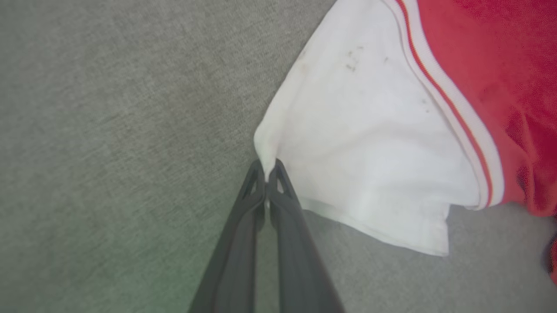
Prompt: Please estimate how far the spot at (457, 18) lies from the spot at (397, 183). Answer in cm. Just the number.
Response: 11.4

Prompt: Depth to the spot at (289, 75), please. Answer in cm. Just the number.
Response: 10.7

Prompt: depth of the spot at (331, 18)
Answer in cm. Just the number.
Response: 11.3

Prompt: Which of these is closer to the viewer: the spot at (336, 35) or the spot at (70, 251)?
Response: spot at (70, 251)

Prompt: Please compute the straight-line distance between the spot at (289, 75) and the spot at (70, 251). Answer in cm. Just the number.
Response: 12.8

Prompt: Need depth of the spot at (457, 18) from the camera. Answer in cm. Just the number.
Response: 12.9

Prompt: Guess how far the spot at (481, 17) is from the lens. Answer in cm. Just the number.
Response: 13.1

